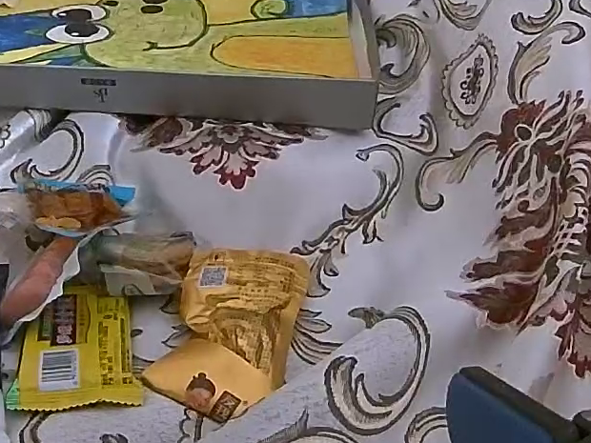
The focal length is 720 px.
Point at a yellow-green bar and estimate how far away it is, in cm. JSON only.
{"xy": [76, 351], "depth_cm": 31.1}
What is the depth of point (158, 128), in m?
0.471
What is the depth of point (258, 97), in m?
0.457
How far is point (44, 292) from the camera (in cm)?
33.4
